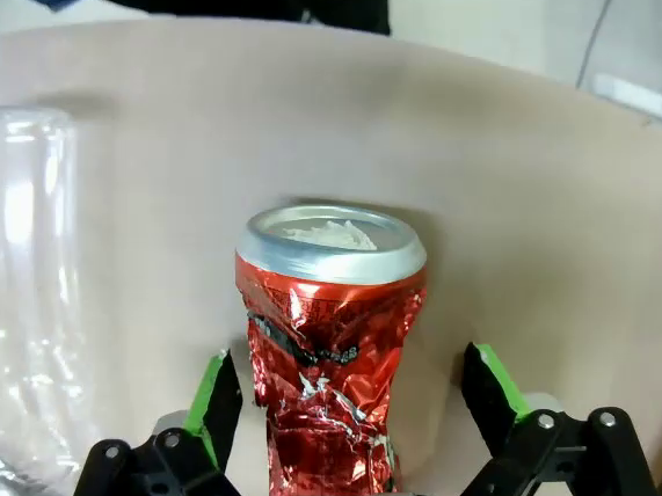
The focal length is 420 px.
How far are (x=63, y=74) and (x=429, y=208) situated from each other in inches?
6.32

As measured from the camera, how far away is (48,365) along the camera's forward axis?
0.587ft

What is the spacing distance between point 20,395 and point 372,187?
0.229 m

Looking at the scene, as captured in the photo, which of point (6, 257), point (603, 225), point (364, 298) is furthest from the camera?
point (6, 257)

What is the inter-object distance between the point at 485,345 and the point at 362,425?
51 mm

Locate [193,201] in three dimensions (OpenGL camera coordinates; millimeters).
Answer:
(-50, 17, -148)

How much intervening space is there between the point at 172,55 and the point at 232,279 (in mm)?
87

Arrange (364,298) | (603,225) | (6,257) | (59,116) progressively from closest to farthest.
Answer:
(364,298) < (603,225) < (59,116) < (6,257)

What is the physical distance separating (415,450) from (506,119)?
0.129 meters

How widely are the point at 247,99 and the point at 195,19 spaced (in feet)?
0.130

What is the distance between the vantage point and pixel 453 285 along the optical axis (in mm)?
140

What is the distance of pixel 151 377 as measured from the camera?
16.8cm

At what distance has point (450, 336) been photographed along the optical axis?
14.4cm

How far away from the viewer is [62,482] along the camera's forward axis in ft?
0.659

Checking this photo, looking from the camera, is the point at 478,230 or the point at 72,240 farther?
the point at 72,240

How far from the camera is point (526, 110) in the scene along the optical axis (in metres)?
0.125

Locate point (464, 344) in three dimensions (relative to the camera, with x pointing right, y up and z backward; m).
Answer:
(0.048, -0.034, -0.144)

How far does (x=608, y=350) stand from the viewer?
0.444 feet

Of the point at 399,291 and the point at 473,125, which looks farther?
the point at 473,125

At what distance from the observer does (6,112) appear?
0.155 meters

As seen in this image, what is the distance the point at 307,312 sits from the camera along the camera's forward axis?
0.100 metres

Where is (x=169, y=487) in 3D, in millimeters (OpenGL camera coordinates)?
(-41, -60, -89)
